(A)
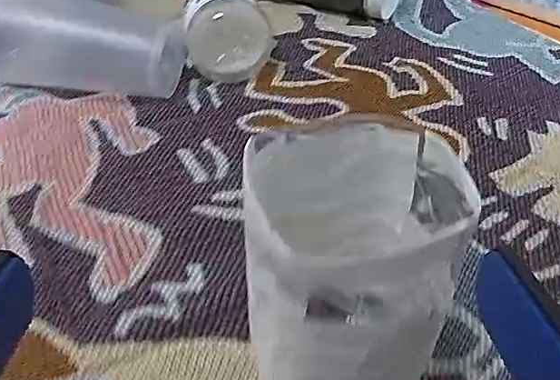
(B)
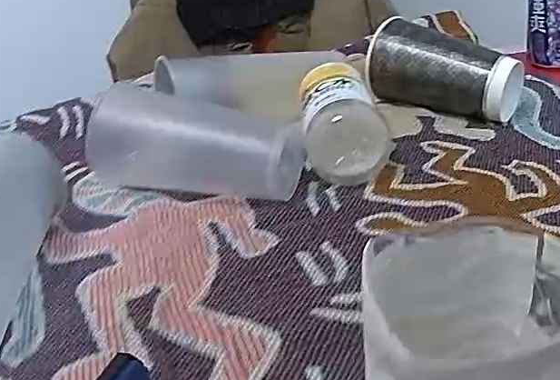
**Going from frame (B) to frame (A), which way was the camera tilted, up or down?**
Down

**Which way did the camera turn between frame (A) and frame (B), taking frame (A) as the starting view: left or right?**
Left

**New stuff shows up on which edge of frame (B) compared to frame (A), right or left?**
Left

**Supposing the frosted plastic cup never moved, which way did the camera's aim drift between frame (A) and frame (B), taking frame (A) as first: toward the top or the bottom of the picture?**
The top

